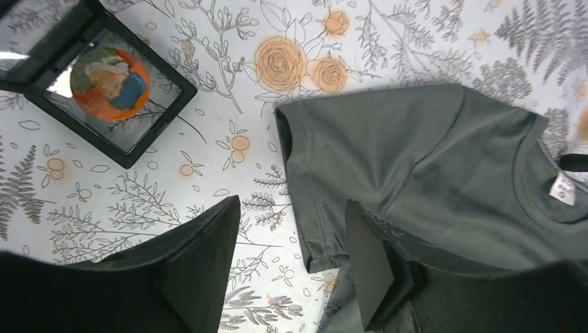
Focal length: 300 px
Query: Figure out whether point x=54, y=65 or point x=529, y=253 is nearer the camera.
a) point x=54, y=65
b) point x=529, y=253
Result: a)
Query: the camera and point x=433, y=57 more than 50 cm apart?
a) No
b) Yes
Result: a)
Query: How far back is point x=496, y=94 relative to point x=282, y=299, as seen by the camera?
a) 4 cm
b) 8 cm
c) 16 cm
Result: a)
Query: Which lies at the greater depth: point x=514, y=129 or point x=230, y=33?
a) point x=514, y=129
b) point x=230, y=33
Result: a)
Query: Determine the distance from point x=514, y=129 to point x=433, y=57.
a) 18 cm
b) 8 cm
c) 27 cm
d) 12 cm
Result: d)
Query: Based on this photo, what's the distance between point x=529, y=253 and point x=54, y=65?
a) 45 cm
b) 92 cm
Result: a)
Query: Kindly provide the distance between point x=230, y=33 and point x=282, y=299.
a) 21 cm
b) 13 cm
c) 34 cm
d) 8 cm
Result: a)
